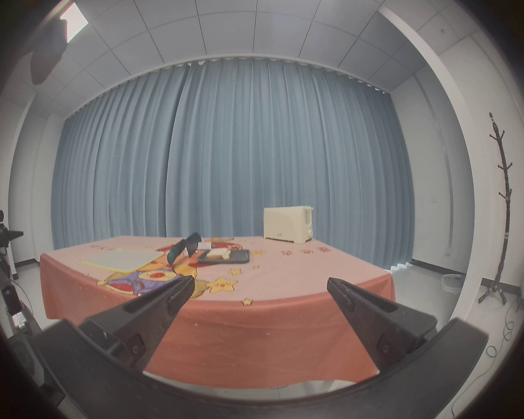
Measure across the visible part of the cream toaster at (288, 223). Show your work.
Real size ≈ 23.7 cm
Endpoints: (263, 223), (311, 224)
Apparent size = √((311 − 263)² + (224 − 223)²) = 48 px
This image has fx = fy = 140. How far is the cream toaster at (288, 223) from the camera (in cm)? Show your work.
Distance from the camera = focal length × real size ÷ apparent size = 140 × 23.7 ÷ 48 = 69.1 cm
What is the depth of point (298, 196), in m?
1.334
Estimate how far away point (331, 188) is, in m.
1.358
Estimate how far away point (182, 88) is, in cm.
120.2
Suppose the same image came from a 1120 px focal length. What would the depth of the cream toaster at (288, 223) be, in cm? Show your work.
Distance from the camera = focal length × real size ÷ apparent size = 1120 × 23.7 ÷ 48 = 553.0 cm
